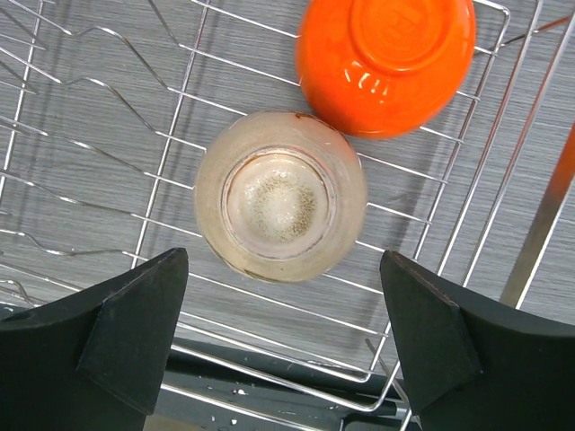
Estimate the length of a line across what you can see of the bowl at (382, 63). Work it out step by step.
Actual size ≈ 10.1 cm
Edge pixels: (296, 69), (467, 69)
Apparent size = 467 - 296 = 171 px
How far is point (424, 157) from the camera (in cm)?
26.6
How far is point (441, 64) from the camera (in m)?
0.19
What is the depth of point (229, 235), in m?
0.18
